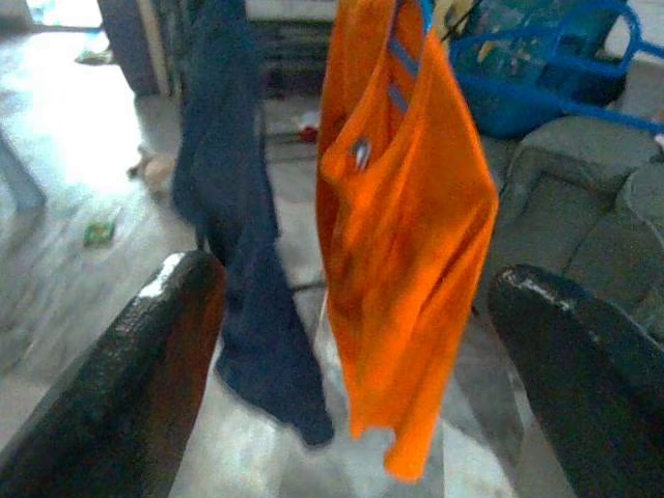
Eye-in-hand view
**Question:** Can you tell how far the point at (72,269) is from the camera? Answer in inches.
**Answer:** ~43.9 inches.

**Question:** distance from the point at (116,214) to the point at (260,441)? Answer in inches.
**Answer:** ~33.6 inches.

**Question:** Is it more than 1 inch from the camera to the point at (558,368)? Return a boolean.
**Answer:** True

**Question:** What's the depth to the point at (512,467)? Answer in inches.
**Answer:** ~33.6 inches.

